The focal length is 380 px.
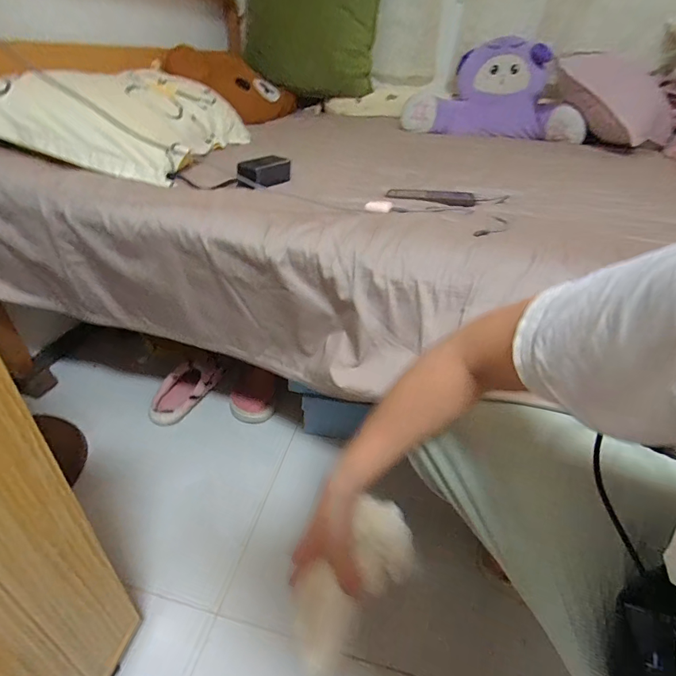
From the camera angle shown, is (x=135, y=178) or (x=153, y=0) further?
(x=153, y=0)

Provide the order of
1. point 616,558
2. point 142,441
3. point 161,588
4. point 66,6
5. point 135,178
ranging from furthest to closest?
point 66,6, point 142,441, point 135,178, point 161,588, point 616,558

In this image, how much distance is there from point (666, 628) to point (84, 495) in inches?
33.51

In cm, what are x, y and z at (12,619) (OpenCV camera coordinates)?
(-27.8, 24.0, 32.8)

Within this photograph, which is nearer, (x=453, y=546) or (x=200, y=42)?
(x=453, y=546)

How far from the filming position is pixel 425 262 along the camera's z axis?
535 mm

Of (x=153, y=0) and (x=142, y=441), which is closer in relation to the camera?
(x=142, y=441)

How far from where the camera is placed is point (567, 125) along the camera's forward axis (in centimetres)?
117.5

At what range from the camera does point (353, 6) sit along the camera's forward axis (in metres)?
1.325

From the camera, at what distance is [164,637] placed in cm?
55.3

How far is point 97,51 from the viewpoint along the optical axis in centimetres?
98.8

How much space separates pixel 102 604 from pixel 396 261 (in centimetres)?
55.8

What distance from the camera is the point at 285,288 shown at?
0.579 m

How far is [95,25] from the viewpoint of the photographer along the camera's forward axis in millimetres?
1151

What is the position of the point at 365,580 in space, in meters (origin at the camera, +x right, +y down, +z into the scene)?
(0.031, 0.273, 0.432)

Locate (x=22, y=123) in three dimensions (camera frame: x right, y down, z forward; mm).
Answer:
(-561, -381, 683)

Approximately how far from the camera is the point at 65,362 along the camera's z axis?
99.4 cm

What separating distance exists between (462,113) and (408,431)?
4.269ft

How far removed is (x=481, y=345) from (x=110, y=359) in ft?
3.516

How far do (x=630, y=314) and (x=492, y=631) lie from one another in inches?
23.48

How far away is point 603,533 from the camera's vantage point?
1.173ft

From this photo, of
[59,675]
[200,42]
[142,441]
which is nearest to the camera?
[59,675]

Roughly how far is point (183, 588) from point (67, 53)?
3.683 feet
